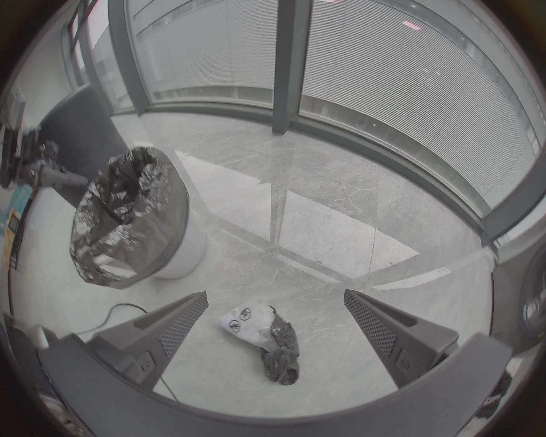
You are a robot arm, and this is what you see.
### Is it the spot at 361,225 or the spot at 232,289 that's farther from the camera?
spot at 361,225

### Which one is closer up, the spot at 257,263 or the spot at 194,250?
spot at 194,250

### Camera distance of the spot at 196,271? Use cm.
34.2

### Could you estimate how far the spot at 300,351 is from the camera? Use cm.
25.9

